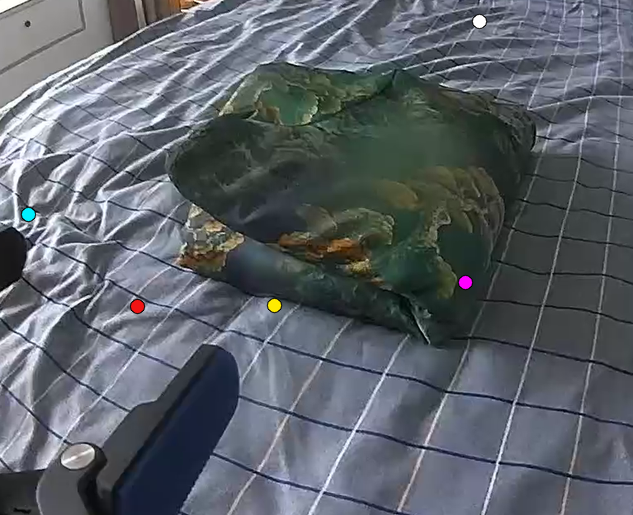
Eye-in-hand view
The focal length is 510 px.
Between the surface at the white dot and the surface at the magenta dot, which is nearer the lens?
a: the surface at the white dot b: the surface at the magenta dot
b

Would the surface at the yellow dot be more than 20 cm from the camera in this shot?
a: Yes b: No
a

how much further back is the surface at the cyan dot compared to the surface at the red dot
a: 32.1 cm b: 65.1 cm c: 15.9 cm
c

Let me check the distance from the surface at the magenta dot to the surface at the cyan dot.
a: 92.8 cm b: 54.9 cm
b

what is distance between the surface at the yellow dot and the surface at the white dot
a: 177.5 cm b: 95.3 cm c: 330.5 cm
b

